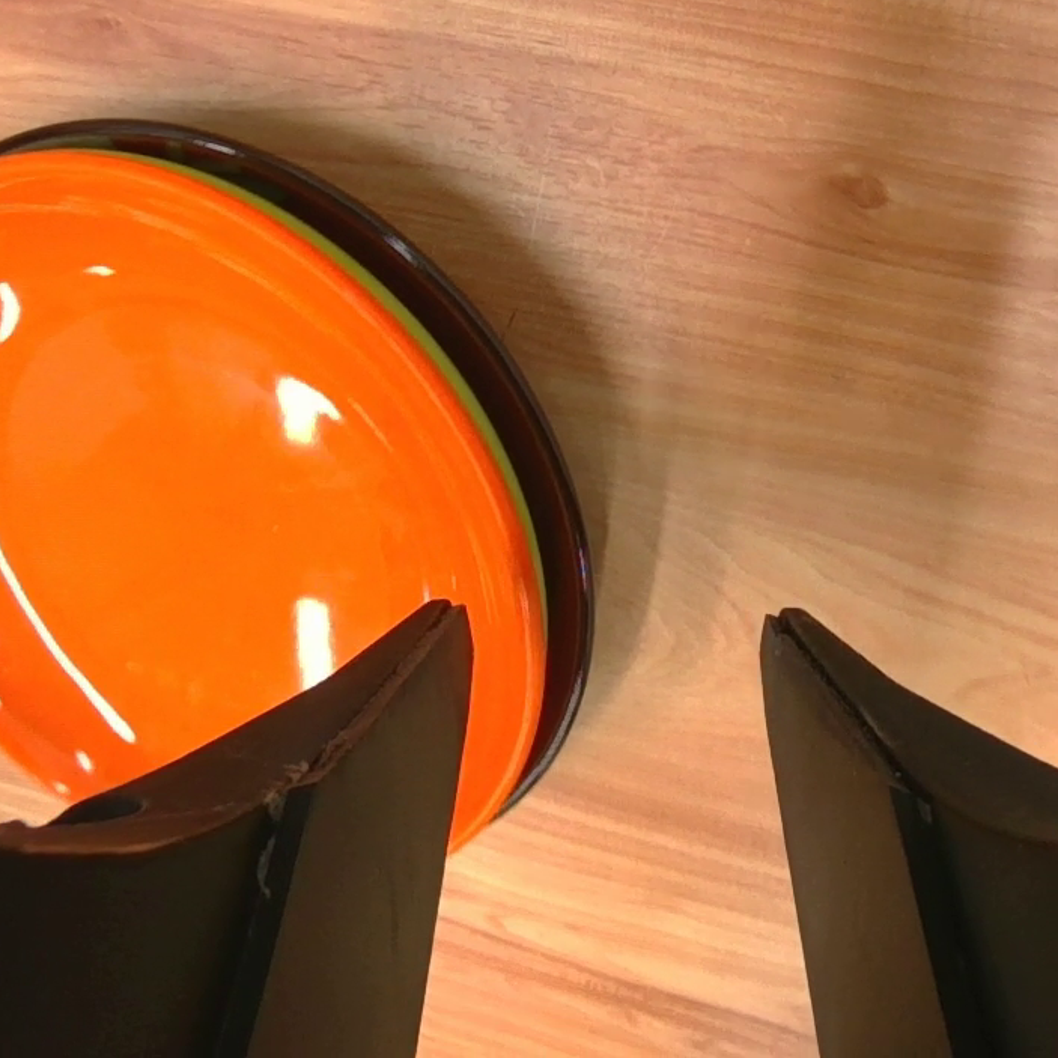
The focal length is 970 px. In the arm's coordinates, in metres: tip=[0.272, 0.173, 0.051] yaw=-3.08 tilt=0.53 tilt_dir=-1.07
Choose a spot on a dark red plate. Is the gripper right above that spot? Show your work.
Dark red plate: at (557, 529)
Where the gripper would land: (659, 525)
Gap right in the picture ≈ -0.013 m
Gap up in the picture ≈ 0.007 m
Picture right, in the arm's axes = (cos(yaw), sin(yaw)) = (cos(-3.08), sin(-3.08)) = (-0.998, -0.062)
Picture up, in the arm's axes = (-sin(yaw), cos(yaw)) = (0.062, -0.998)
Move = gap right × picture right + gap up × picture up = -0.013 × (-0.998, -0.062) + 0.007 × (0.062, -0.998) = (0.013, -0.006) m
Goal = tip + move = (0.272, 0.173) + (0.013, -0.006) = (0.285, 0.167) m
Distance to move = √(0.013² + (-0.006)²) = 0.014 m
Lined up (within 0.02 m)? 0.014 < 0.02, so yes
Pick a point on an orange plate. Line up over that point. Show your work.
Orange plate: at (160, 471)
Where the gripper would land: (659, 525)
Gap right in the picture ≈ -0.097 m
Gap up in the picture ≈ 0.008 m
Picture right, in the arm's axes = (cos(yaw), sin(yaw)) = (cos(-3.08), sin(-3.08)) = (-0.998, -0.062)
Picture up, in the arm's axes = (-sin(yaw), cos(yaw)) = (0.062, -0.998)
Move = gap right × picture right + gap up × picture up = -0.097 × (-0.998, -0.062) + 0.008 × (0.062, -0.998) = (0.097, -0.002) m
Goal = tip + move = (0.272, 0.173) + (0.097, -0.002) = (0.369, 0.171) m
Distance to move = √(0.097² + (-0.002)²) = 0.097 m
Lined up before the move (within 0.02 m)? 0.097 ≥ 0.02, so no
